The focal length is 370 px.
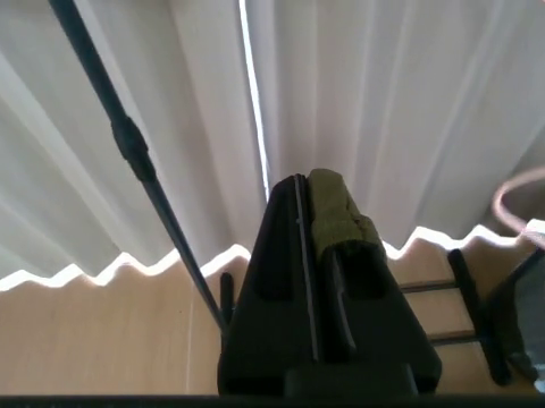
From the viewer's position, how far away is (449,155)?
2.808ft

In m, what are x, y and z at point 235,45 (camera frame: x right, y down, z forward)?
(-0.061, -0.258, 0.602)

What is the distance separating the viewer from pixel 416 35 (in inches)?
24.25

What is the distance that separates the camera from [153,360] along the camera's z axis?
1.053 meters

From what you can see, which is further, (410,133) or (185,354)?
(185,354)

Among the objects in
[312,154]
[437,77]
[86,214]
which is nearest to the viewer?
[437,77]

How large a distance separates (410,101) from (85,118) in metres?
0.633

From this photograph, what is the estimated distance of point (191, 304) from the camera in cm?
113.8

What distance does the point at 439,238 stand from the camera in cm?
116.7

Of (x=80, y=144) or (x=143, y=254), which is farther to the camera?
(x=143, y=254)

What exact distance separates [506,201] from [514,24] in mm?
556

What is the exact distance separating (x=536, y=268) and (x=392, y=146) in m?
0.427

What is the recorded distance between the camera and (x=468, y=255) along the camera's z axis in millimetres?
1156

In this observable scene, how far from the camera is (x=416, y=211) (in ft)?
3.286

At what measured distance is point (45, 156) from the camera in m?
0.830

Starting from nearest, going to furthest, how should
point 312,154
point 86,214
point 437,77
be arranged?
point 437,77 → point 312,154 → point 86,214

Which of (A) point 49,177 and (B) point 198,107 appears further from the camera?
(A) point 49,177

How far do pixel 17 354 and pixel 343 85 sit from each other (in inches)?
46.37

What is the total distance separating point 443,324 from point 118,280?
39.66 inches

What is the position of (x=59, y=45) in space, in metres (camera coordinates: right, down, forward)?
(-0.341, -0.253, 0.590)

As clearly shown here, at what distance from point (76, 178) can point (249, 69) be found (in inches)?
19.39

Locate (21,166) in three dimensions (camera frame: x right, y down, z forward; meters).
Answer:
(-0.551, -0.083, 0.809)

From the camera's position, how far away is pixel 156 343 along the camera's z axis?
1078mm
